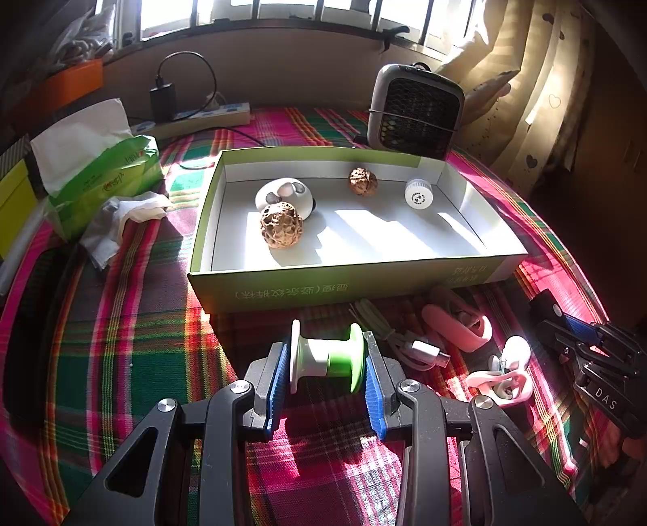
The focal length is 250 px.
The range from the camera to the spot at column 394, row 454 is 0.095 meters.
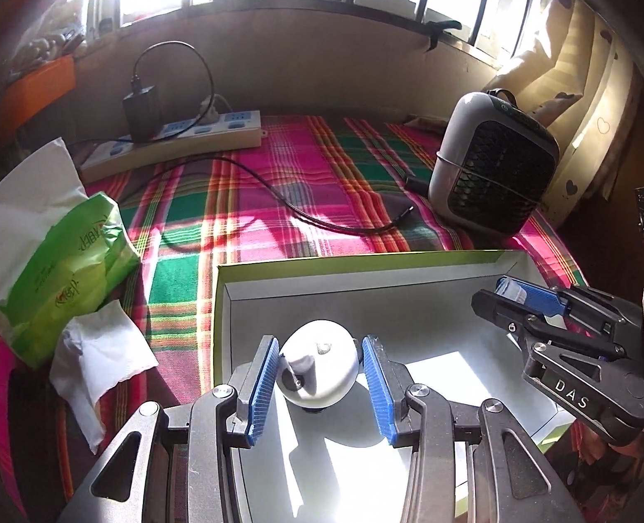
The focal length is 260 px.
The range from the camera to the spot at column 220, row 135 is 0.249 meters.
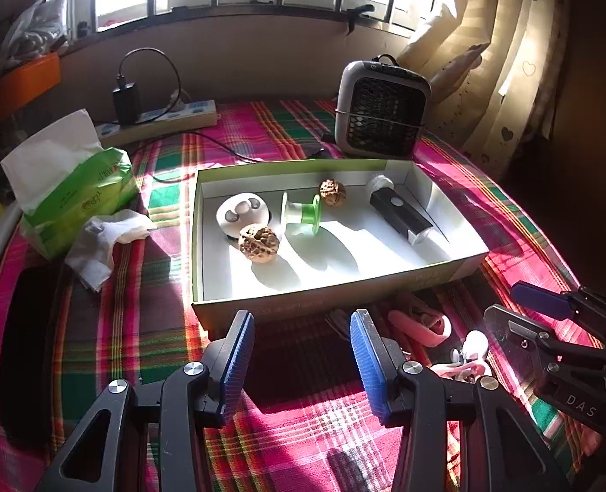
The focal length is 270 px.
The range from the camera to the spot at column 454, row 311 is 0.192 meters.
